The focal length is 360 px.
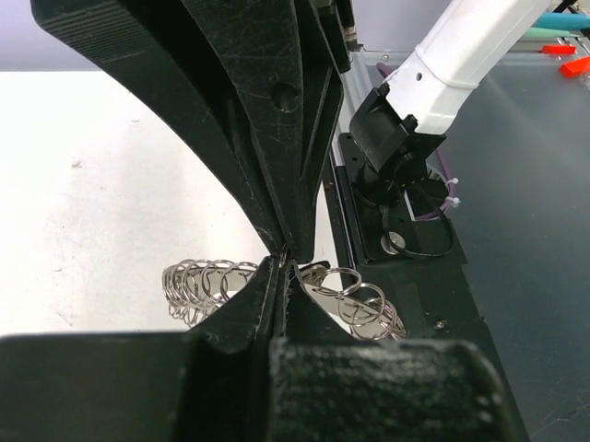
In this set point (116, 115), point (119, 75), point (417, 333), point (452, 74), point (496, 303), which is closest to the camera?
point (119, 75)

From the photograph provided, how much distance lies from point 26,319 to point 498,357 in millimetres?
501

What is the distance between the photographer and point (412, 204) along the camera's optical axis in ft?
1.585

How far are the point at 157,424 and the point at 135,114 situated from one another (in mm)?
556

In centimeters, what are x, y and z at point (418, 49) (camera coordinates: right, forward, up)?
(11.2, 32.1, 15.7)

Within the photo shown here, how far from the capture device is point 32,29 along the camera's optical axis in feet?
1.755

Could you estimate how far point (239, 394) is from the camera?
0.173ft

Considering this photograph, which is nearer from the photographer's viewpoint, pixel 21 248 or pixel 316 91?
pixel 316 91

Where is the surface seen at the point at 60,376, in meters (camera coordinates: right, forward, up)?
(-0.021, 0.032, -0.013)

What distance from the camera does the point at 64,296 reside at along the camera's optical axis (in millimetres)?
382

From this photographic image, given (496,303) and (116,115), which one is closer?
(496,303)

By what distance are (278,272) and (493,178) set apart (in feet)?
1.639

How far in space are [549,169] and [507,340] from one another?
0.957 ft

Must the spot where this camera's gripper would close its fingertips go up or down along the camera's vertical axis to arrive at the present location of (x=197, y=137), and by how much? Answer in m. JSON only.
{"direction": "up", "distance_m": 0.045}

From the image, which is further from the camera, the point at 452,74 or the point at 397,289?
the point at 397,289

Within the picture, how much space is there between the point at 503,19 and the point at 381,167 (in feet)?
0.502

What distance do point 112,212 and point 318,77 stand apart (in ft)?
1.254

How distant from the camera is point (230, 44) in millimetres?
85

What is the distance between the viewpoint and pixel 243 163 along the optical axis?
0.122 metres

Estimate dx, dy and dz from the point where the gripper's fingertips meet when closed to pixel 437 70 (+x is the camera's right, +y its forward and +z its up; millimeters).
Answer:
(129, 159, 150)

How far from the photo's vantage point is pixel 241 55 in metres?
0.088

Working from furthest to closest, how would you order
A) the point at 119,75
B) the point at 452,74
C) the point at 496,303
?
the point at 496,303 → the point at 452,74 → the point at 119,75

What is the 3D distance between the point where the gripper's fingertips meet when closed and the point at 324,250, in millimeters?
293

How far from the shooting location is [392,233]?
0.445 m

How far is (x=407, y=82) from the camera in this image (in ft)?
1.091

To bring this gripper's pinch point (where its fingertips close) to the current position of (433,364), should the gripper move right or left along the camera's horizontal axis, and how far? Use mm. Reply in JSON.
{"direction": "right", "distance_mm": 17}

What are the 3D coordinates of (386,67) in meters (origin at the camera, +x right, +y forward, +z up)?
(0.160, 0.617, 0.270)
